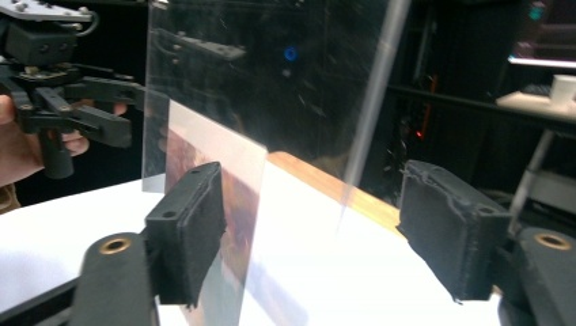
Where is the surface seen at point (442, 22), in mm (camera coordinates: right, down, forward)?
(902, -819, 1710)

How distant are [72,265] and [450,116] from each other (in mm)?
1828

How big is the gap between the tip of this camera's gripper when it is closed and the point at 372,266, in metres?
0.338

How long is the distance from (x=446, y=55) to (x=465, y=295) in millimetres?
2004

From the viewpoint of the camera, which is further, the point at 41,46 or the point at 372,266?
the point at 372,266

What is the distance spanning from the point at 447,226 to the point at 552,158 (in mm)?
1743

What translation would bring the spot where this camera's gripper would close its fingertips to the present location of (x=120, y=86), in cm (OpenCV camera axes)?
(-17.2, -8.1, 17.4)

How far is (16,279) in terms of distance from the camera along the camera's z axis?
359 millimetres

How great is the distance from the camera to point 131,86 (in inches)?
11.32

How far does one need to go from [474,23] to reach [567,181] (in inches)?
35.50

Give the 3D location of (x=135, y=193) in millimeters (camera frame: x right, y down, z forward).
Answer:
(-283, 57, 547)

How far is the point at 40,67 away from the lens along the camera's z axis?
25.9 cm

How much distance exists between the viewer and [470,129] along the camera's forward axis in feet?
5.117

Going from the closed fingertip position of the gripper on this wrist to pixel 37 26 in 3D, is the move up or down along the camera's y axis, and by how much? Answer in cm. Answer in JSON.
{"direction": "up", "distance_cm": 12.3}

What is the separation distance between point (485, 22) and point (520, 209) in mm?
965

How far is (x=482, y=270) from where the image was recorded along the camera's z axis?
67 millimetres

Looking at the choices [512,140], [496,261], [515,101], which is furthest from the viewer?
[512,140]

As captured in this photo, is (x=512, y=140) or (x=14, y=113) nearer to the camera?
(x=14, y=113)

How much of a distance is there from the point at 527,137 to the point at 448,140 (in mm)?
382

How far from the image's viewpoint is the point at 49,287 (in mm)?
351

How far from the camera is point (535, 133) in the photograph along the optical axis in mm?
1344

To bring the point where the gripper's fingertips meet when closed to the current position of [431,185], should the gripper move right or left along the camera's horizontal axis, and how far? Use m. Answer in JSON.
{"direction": "right", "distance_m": 0.031}

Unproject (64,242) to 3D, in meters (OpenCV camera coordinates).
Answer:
(-0.320, 0.115, 0.421)

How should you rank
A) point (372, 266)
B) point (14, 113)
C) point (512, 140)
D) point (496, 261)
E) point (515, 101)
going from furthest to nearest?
point (512, 140) → point (515, 101) → point (372, 266) → point (14, 113) → point (496, 261)

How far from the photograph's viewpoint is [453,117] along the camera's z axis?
167.4 cm

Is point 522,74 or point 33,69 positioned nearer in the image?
point 33,69

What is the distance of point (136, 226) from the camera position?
1.512 ft
